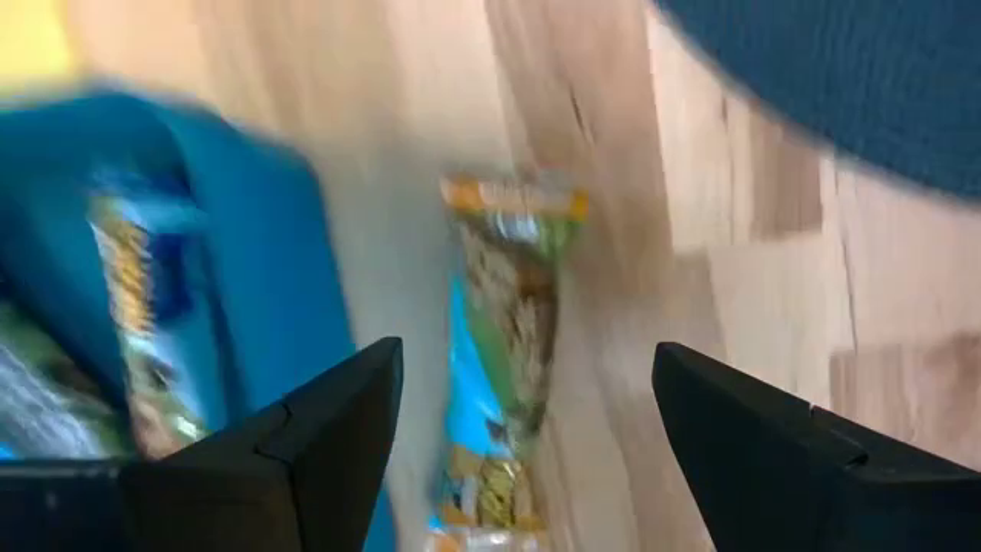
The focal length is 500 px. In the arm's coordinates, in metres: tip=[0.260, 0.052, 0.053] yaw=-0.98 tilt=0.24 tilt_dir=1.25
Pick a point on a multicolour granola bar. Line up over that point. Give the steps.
Multicolour granola bar: pixel (501, 361)
Where the gripper would land: (548, 320)
Offset right in the image ≈ -0.013 m
Offset up in the image ≈ -0.013 m
Image right, in the arm's axes = (cos(yaw), sin(yaw)) = (cos(-0.98), sin(-0.98)) = (0.557, -0.830)
Image up, in the arm's axes = (-sin(yaw), cos(yaw)) = (0.830, 0.557)
Move = offset right · image right + offset up · image up = -0.013 · (0.557, -0.830) + (-0.013) · (0.830, 0.557) = (-0.018, 0.004) m
New position = tip + move = (0.260, 0.052) + (-0.018, 0.004) = (0.242, 0.056) m
Length of the move = √((-0.018)² + 0.004²) = 0.018 m
Lined up to begin with (within 0.02 m)? 0.018 < 0.02, so yes
